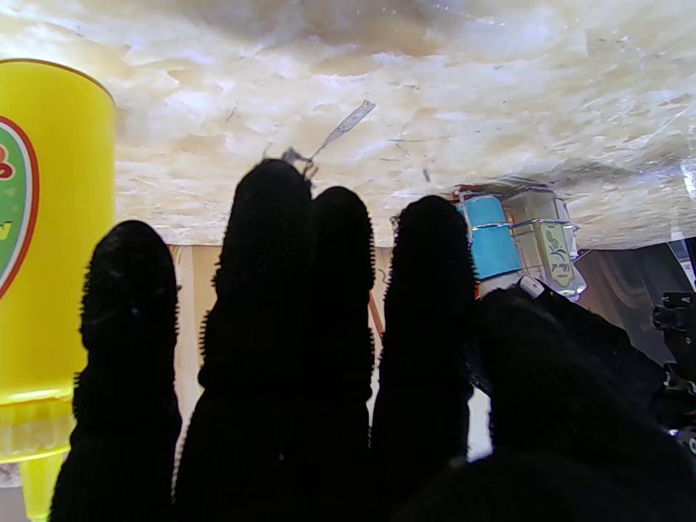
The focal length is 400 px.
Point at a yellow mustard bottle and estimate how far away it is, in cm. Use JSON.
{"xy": [35, 247], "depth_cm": 12.9}
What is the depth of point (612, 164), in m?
0.314
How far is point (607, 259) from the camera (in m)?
0.833
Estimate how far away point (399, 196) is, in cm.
33.9
